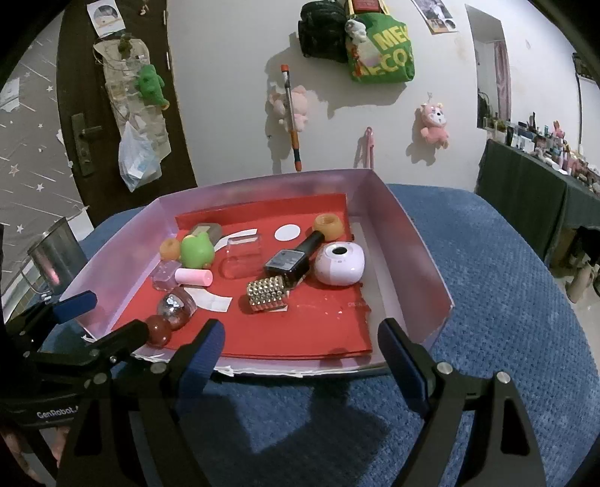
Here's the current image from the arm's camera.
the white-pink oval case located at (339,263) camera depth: 19.0 centimetres
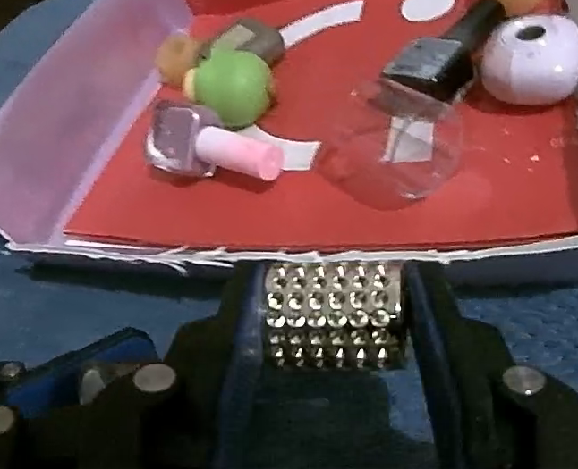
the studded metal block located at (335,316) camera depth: 11.3 centimetres
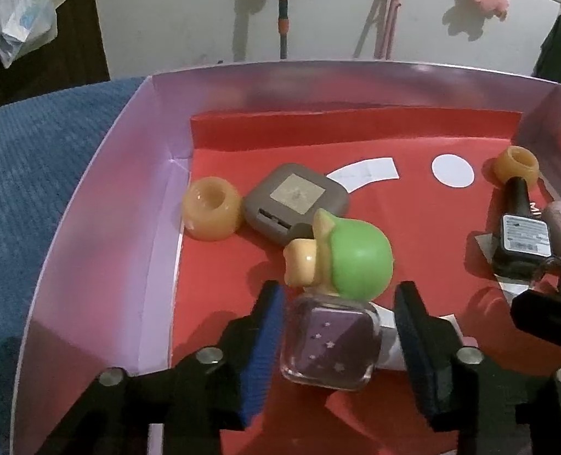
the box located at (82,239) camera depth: 11.6 centimetres
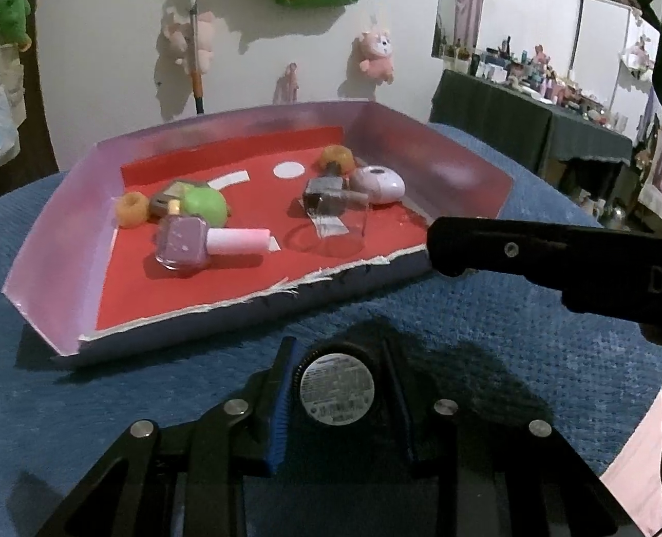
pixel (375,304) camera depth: 19.2 centimetres
